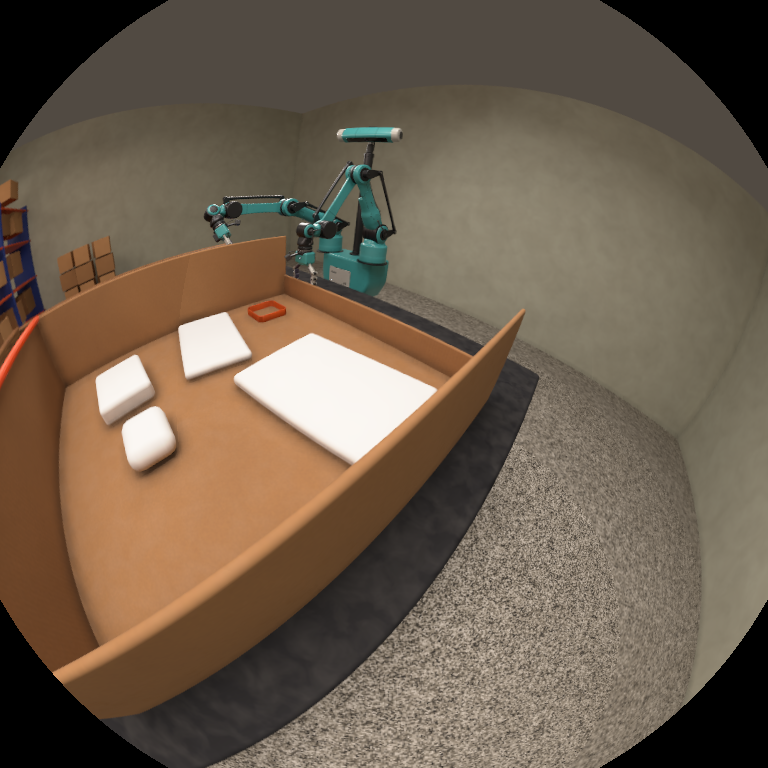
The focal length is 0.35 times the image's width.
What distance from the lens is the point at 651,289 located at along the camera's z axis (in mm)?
1755

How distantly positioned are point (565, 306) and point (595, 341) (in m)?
0.580

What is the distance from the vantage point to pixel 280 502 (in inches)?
16.56

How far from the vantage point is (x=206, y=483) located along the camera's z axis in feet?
1.348

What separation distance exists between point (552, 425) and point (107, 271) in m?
5.457

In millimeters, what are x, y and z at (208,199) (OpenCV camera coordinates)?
(-3163, -3325, 3217)

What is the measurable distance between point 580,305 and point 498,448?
2.978m

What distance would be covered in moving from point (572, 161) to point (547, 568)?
12.387 ft

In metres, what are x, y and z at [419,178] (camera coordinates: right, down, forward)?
(0.502, -2.906, 2.947)

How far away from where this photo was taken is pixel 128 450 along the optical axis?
13.84 inches

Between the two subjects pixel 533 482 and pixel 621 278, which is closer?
pixel 533 482

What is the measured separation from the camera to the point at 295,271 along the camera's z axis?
1.083 metres

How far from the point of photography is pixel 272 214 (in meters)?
4.445

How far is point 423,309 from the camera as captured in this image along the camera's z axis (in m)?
3.389

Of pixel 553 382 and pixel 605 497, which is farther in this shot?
pixel 553 382

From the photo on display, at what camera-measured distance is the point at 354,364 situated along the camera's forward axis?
28.57 inches

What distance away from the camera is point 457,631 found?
29.59 inches

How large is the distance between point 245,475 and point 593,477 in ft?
7.168

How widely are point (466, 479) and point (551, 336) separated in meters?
3.153

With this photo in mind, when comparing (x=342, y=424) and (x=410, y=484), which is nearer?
(x=410, y=484)

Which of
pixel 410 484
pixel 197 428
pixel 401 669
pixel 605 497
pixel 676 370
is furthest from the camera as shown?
pixel 676 370

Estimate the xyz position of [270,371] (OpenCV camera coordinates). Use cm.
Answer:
(-29.7, -3.3, 65.1)

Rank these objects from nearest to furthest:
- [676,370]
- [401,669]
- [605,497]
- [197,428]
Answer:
[197,428]
[401,669]
[605,497]
[676,370]
